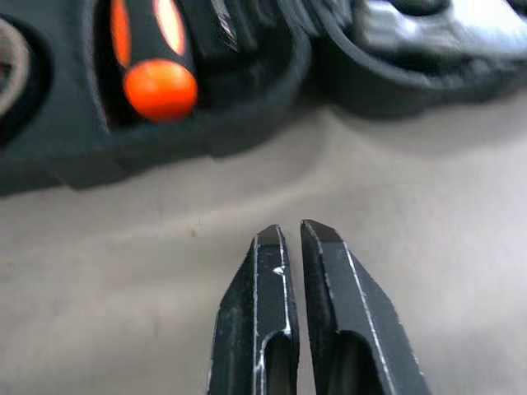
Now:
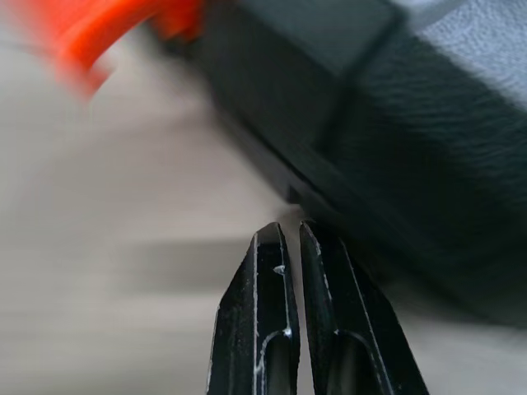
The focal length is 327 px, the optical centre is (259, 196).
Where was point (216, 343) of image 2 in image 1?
on the gripper
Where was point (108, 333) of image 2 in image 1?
out of view
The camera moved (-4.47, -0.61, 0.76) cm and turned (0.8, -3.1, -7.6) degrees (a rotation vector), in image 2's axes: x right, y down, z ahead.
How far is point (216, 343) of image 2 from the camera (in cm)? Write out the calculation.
Same point in image 1: it moves with the camera, so can't triangulate
Depth by eye: about 6.0 cm
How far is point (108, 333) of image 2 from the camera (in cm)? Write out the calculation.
Same point in image 1: out of view, so can't triangulate
Depth by eye: about 8.2 cm
